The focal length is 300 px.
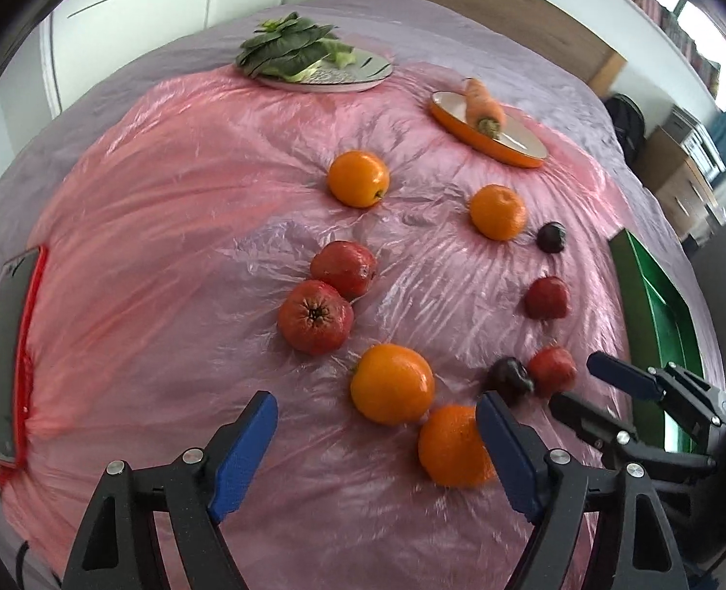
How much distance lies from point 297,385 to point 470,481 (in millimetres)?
89

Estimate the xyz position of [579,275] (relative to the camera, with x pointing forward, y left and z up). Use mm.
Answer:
(203, -182, 20)

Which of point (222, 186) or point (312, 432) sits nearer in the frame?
point (312, 432)

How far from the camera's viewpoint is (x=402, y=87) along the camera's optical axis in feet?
1.100

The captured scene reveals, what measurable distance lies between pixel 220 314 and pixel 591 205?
0.407 metres

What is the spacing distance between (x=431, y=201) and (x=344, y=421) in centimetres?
16.5

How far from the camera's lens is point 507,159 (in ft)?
0.918

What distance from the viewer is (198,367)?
0.115 meters

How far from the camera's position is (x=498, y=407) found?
9.4 centimetres

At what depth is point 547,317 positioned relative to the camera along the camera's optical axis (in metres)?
0.171

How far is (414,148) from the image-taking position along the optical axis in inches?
9.48

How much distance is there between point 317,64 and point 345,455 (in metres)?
0.412

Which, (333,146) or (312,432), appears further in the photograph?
(333,146)

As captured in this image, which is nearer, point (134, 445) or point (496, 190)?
point (134, 445)

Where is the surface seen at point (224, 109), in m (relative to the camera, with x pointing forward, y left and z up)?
(0.199, 0.119, 0.161)

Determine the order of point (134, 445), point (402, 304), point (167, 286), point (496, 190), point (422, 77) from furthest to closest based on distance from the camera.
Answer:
point (422, 77)
point (496, 190)
point (402, 304)
point (167, 286)
point (134, 445)

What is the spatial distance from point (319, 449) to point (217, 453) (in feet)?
0.175

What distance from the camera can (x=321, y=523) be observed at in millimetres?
94

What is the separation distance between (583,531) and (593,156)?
2.418 ft

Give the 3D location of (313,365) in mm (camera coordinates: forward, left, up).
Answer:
(130, 22, -32)

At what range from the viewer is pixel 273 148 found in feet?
0.620

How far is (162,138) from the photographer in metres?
0.167

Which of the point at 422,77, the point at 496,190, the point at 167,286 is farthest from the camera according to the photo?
the point at 422,77
